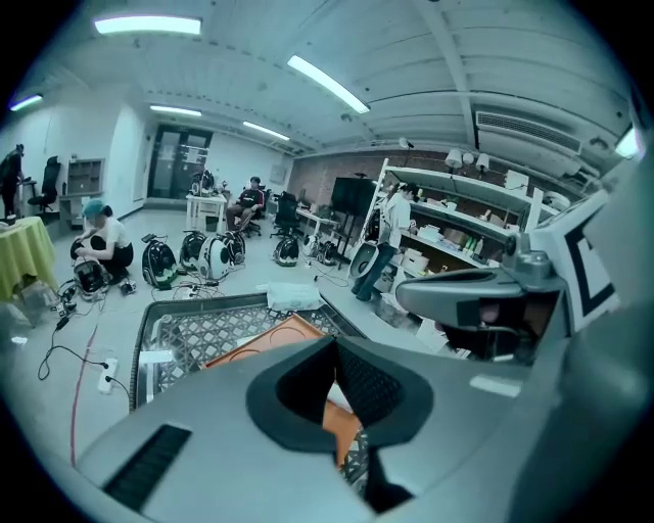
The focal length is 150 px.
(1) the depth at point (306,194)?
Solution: 4.54 metres.
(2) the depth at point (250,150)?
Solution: 4.11 metres.
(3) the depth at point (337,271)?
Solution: 2.74 metres.
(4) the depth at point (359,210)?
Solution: 2.65 metres.
